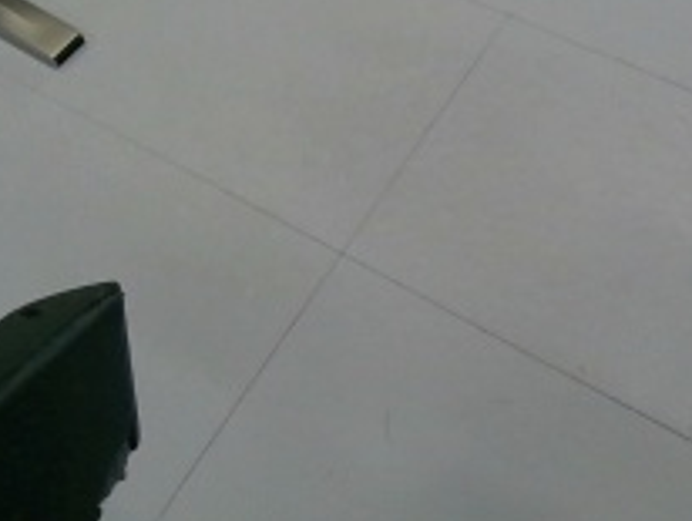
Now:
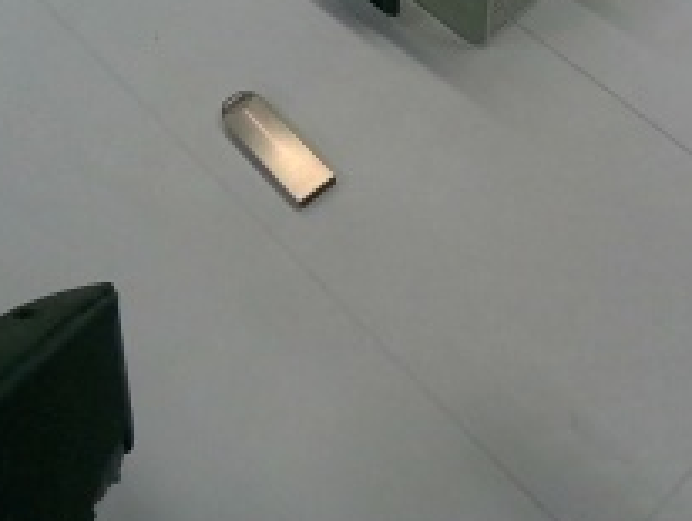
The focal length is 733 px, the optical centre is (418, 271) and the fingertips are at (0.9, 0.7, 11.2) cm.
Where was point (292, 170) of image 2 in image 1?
[42, 38]
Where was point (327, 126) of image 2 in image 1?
[70, 0]
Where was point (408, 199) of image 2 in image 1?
[148, 40]
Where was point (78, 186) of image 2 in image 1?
out of view
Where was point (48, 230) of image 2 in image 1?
out of view
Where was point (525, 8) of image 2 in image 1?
out of view
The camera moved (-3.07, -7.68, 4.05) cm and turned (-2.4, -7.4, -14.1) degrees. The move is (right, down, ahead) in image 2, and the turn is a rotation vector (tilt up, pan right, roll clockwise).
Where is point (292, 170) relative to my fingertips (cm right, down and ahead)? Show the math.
Same point in image 1: (42, 38)
Lens distortion: small
Corrected for the turn = (42, 38) rotated by (2.4, 7.4, 14.1) degrees = (217, -54)
Shift in y = -54 - 170 = -224 px
Pixels from centre = -54 - 271 = -325 px
Depth = (focal length · move down - pixels from centre · move ahead) / shift = (733 · (-7.68) - (-325) · 4.05) / (-224) = (-5629.44 - (-1316.25)) / (-224) = -4313.19 / (-224) = 19.3 cm
Right of the camera = (x - centre x) · depth / focal length = (292 - 418) · 19.3 / 733 = -3.3 cm
Down from the camera = (y - centre y) · depth / focal length = (170 - 271) · 19.3 / 733 = -2.7 cm
Offset = (right, down, depth) - fingertips = (-3.3, -2.7, 19.3) - (0.9, 0.7, 11.2) = (-4.2, -3.4, 8.1) cm
Between the fingers? no
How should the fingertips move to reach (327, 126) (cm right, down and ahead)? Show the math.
Same point in image 1: (70, 0)
Lens distortion: small
Corrected for the turn = (70, 0) rotated by (2.4, 7.4, 14.1) degrees = (250, -86)
Shift in y = -86 - 126 = -212 px
Pixels from centre = -86 - 271 = -357 px
Depth = (focal length · move down - pixels from centre · move ahead) / shift = (733 · (-7.68) - (-357) · 4.05) / (-212) = (-5629.44 - (-1445.85)) / (-212) = -4183.59 / (-212) = 19.7 cm
Right of the camera = (x - centre x) · depth / focal length = (327 - 418) · 19.7 / 733 = -2.4 cm
Down from the camera = (y - centre y) · depth / focal length = (126 - 271) · 19.7 / 733 = -3.9 cm
Offset = (right, down, depth) - fingertips = (-2.4, -3.9, 19.7) - (0.9, 0.7, 11.2) = (-3.3, -4.6, 8.5) cm
Between the fingers? no
